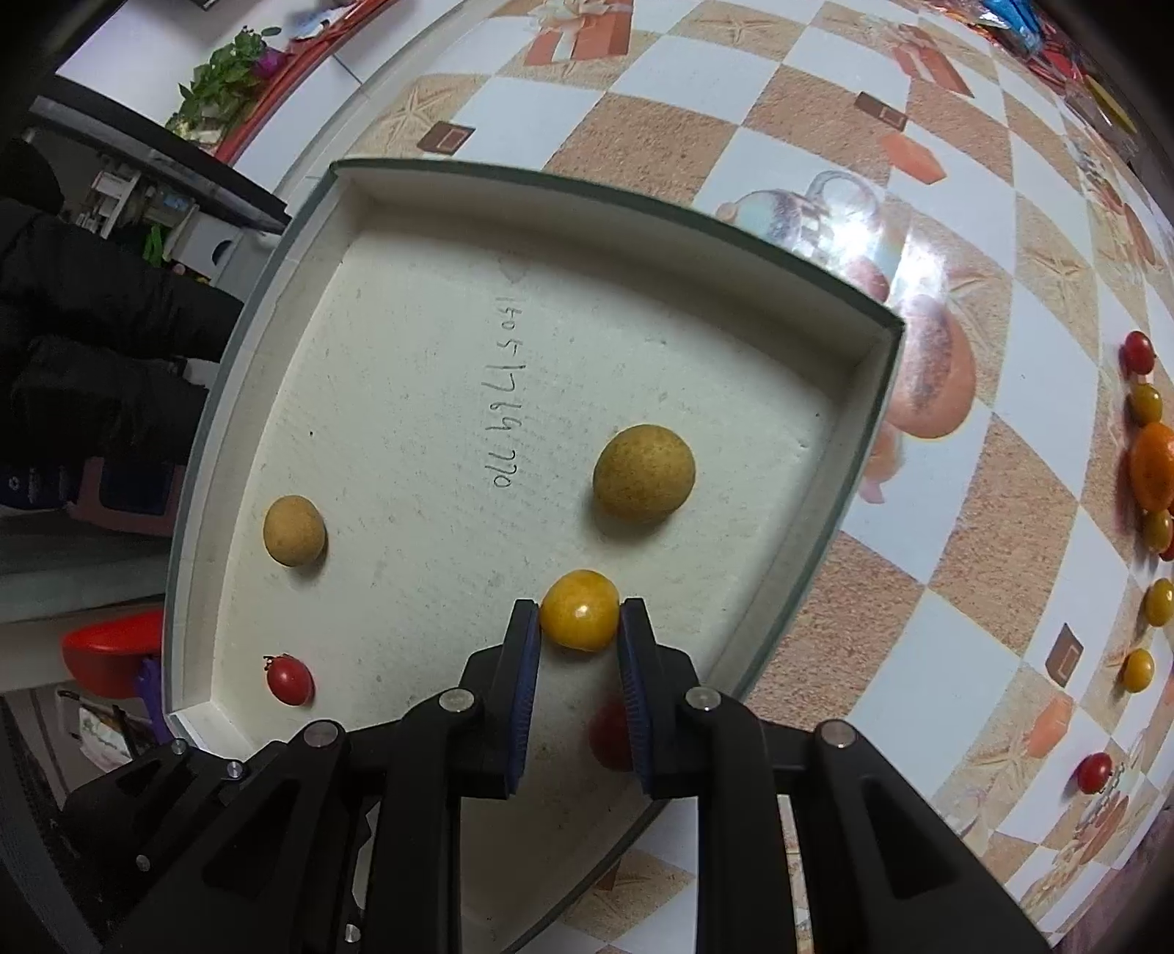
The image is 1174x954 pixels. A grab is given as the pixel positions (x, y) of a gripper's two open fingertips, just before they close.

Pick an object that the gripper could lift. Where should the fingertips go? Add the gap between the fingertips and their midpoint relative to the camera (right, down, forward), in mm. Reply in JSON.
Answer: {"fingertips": [[575, 531], [714, 421]], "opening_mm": 48, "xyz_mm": [19, -7, 121]}

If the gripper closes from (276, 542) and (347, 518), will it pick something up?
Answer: Yes

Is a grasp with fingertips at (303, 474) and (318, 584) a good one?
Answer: Yes

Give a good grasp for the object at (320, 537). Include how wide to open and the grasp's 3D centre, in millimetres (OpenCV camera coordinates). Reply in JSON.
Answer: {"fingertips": [[291, 614], [334, 435]], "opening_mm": 73, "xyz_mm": [-99, 11, 147]}

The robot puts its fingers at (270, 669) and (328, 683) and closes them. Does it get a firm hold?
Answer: Yes

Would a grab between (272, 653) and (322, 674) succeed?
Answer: Yes

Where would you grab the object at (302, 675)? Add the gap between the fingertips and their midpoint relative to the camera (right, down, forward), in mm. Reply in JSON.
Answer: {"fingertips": [[287, 603], [305, 737]], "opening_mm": 61, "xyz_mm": [-117, 72, 151]}

